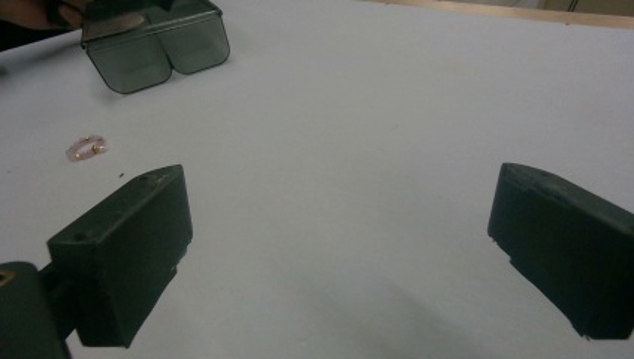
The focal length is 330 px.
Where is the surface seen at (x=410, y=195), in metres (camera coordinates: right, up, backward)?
(0.051, -0.008, -0.173)

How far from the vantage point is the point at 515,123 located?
209mm

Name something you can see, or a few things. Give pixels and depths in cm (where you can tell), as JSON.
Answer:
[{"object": "tray", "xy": [157, 45], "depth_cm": 29.8}, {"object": "small pinkish ring", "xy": [87, 148]}]

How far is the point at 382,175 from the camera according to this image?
187 millimetres

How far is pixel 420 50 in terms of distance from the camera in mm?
306

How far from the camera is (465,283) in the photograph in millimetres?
134

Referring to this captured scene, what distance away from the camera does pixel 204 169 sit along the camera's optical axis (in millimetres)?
209

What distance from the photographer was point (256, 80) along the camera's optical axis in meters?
0.30

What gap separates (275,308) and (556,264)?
0.333ft

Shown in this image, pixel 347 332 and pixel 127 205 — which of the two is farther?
pixel 347 332

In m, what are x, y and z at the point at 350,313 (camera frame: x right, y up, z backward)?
(0.014, -0.054, -0.131)

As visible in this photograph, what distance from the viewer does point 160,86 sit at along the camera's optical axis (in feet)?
1.03

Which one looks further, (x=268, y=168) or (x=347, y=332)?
(x=268, y=168)

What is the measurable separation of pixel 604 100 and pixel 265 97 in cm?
24.3

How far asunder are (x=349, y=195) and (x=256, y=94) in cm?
14.3

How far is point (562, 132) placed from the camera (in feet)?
0.65

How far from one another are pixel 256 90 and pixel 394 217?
0.18 metres

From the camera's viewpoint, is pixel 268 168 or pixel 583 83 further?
pixel 583 83
